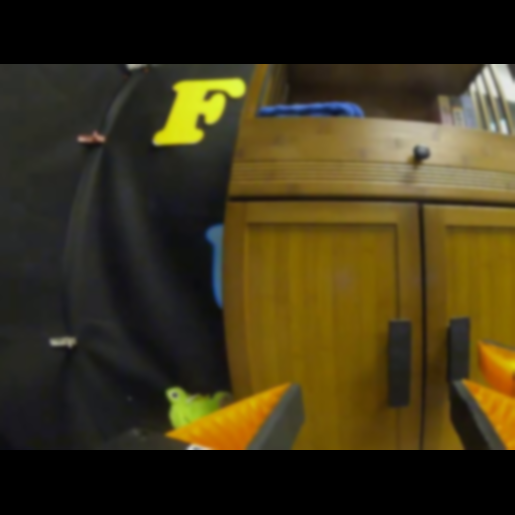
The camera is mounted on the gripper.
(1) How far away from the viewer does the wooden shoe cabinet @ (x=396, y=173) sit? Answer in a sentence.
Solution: Measured from the camera, the wooden shoe cabinet @ (x=396, y=173) is 39.1 centimeters away.
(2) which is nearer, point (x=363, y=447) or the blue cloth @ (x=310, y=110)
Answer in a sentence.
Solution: Checking point (x=363, y=447) against the blue cloth @ (x=310, y=110), the one with less depth is point (x=363, y=447).
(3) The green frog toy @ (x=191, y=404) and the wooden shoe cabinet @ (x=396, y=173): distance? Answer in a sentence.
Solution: From the green frog toy @ (x=191, y=404) to the wooden shoe cabinet @ (x=396, y=173) it is 60.9 centimeters.
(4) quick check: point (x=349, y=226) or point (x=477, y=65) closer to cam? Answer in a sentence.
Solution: Looking at point (x=349, y=226) and point (x=477, y=65), the camera sits closer to point (x=349, y=226).
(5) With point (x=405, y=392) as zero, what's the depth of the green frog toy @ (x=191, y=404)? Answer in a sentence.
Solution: Relative to the camera, the green frog toy @ (x=191, y=404) is deeper than point (x=405, y=392) by 21.0 centimeters.
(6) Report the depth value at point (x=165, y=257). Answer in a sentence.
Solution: From where the picture was taken, point (x=165, y=257) is about 91.2 centimeters away.
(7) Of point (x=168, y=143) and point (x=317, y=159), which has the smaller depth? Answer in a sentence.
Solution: Checking point (x=168, y=143) against point (x=317, y=159), the one with less depth is point (x=317, y=159).
